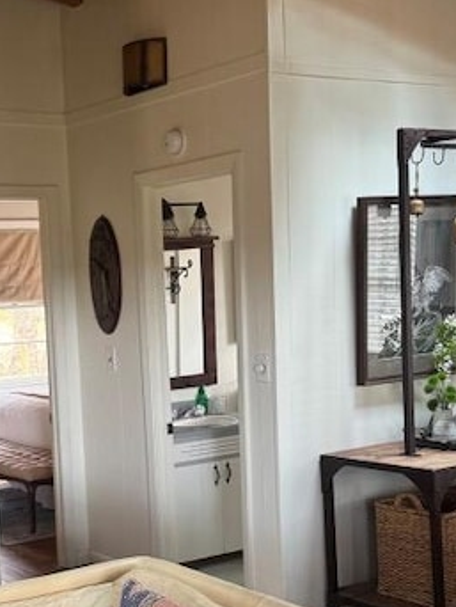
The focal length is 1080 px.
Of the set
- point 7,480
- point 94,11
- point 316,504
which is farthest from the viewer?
point 7,480

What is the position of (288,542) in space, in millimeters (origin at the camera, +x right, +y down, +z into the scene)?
(251, 990, 4442)

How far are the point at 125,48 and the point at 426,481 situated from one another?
2441 millimetres

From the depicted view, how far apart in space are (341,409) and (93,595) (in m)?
1.95

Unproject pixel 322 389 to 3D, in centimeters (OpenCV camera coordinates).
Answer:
(39, 36, 455)

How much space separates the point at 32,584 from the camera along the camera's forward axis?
2910 millimetres

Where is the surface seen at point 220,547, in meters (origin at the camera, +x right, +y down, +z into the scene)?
(-0.03, 1.27, 5.52)

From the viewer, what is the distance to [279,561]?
444 cm

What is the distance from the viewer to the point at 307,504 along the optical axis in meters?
4.50

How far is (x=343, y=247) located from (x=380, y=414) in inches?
29.7

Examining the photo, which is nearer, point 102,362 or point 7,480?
point 102,362

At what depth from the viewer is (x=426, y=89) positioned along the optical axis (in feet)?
16.3

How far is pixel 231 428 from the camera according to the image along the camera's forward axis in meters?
5.50

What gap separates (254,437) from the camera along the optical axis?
453cm

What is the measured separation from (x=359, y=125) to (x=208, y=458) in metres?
1.80

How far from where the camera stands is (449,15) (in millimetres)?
5048

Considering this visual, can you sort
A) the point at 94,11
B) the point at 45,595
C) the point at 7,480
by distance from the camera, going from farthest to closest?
the point at 7,480 → the point at 94,11 → the point at 45,595

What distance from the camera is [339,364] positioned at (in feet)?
15.1

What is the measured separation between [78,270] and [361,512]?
1.93 meters

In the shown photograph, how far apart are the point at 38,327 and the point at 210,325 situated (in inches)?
109

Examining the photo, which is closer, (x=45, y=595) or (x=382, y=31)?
(x=45, y=595)

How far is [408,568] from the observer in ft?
14.3
